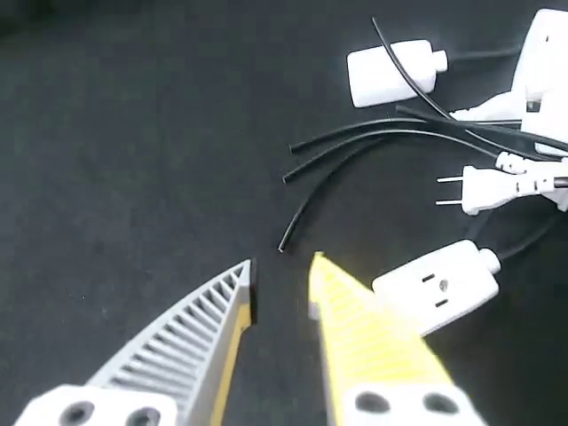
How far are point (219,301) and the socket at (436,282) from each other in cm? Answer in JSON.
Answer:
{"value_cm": 11.0}
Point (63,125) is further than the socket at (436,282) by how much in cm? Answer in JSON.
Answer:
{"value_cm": 12.6}
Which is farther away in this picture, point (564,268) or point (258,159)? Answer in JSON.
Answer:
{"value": "point (258,159)"}
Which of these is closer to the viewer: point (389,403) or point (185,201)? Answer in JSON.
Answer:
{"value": "point (389,403)"}
